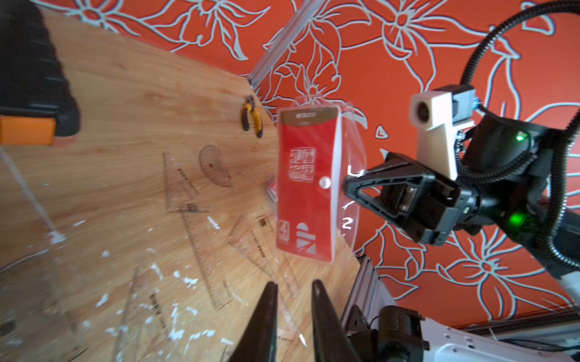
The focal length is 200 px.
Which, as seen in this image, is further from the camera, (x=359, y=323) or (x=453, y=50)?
(x=453, y=50)

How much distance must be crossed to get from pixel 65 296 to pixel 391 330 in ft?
1.429

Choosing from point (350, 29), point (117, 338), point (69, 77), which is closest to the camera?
point (117, 338)

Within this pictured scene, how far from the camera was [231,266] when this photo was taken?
32.7cm

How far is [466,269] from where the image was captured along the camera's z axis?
21.98 inches

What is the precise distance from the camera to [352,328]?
1.444 ft

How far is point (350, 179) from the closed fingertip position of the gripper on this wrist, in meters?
0.149

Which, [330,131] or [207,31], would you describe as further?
[207,31]

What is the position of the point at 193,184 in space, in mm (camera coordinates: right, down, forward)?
(-174, 15, 354)

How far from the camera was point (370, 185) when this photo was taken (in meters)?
0.218

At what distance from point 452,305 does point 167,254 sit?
0.749 m

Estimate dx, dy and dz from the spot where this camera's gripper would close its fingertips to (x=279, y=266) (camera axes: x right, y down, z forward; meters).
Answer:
(-0.027, 0.116, 0.300)

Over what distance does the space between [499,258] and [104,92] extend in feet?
3.000

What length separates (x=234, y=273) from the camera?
32.4 centimetres

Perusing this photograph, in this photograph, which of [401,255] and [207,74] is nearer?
[207,74]

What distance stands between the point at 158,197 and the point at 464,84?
40.6cm

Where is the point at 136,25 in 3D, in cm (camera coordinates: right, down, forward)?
(-33.5, -29.8, 43.1)

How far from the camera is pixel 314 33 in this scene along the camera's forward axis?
66.8cm

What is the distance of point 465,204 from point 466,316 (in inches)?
23.96

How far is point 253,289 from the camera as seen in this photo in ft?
1.095

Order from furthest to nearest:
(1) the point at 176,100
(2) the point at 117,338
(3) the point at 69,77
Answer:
(1) the point at 176,100 → (3) the point at 69,77 → (2) the point at 117,338

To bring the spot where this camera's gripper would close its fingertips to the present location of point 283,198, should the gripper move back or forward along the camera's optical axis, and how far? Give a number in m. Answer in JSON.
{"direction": "forward", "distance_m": 0.143}

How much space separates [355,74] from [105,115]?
609 millimetres

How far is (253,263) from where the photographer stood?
1.179 feet

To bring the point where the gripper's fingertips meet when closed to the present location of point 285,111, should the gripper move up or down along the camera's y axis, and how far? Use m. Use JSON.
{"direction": "up", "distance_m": 0.119}

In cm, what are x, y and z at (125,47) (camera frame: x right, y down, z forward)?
(-33.4, -23.7, 40.2)

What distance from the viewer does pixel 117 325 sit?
207 mm
